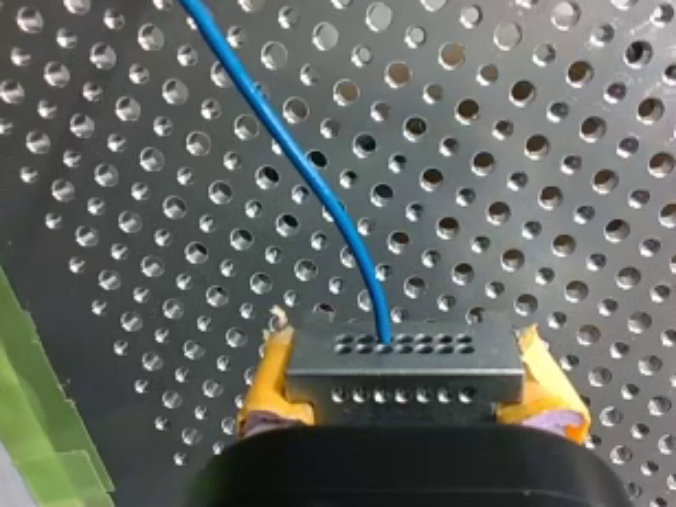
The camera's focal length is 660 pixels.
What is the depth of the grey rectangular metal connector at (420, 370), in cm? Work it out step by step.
Real size ≈ 3.9 cm
Opposite edges: (288, 374), (520, 368)
Apparent size = √((520 − 288)² + (374 − 368)²) = 232 px
Distance from the camera = focal length × real size / apparent size = 660 × 3.9 / 232 = 11.1 cm
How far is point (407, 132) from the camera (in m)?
0.245
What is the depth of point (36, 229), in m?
0.269
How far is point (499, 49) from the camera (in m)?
0.230
